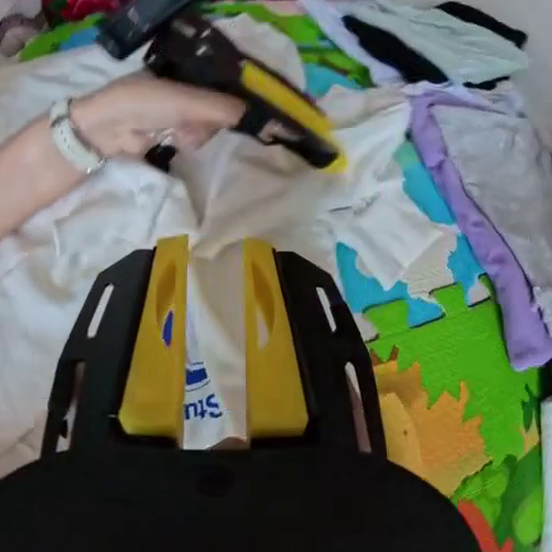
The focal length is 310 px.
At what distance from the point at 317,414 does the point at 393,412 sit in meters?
0.215

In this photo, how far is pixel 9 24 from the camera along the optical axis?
353 millimetres

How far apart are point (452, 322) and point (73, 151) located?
1.206 ft

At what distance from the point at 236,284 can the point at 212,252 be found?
0.119ft

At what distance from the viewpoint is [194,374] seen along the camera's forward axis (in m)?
0.222

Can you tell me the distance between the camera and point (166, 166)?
0.880 feet

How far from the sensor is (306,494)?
0.048m

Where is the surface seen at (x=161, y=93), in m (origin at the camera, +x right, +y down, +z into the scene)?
(-0.067, -0.113, 0.160)

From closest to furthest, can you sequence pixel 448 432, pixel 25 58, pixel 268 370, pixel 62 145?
pixel 268 370
pixel 62 145
pixel 448 432
pixel 25 58

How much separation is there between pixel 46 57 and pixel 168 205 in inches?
16.77

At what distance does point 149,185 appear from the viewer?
25.8 cm

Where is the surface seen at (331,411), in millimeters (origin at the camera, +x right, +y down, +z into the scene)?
(13, 30, 67)

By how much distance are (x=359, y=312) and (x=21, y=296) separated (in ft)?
0.984

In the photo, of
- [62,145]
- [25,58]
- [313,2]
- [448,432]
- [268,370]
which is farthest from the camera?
[313,2]

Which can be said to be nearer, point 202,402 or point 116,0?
point 202,402

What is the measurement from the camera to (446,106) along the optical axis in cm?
38.1

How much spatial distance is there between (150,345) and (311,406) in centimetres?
4.2

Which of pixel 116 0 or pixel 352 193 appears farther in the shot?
pixel 116 0

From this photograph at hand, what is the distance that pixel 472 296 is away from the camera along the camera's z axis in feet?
1.010

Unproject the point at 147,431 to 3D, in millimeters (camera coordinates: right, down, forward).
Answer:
(-26, 34, 58)

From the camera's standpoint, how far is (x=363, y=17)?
46.8cm

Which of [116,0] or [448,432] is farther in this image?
[116,0]

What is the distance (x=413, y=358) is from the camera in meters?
0.271
